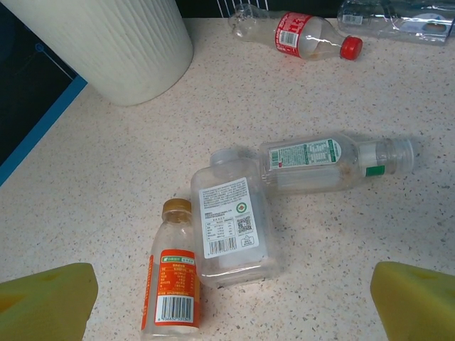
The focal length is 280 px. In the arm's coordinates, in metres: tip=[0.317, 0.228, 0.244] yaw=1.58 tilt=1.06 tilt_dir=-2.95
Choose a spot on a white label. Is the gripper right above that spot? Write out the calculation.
White label: pixel (229, 231)
Spot straight below the gripper: (300, 325)
Offset right in the image ≈ -0.057 m
Offset up in the image ≈ 0.089 m
Image right, in the arm's axes = (cos(yaw), sin(yaw)) = (cos(1.58), sin(1.58)) = (-0.009, 1.000)
Image up, in the arm's axes = (-sin(yaw), cos(yaw)) = (-1.000, -0.009)
Move = offset right * image right + offset up * image up = -0.057 * (-0.009, 1.000) + 0.089 * (-1.000, -0.009) = (-0.088, -0.058) m
Goal = tip + move = (0.317, 0.228) + (-0.088, -0.058) = (0.229, 0.170) m
Length of the move = sqrt((-0.088)^2 + (-0.058)^2) = 0.105 m
Lined up (within 0.02 m)? 0.105 >= 0.02, so no
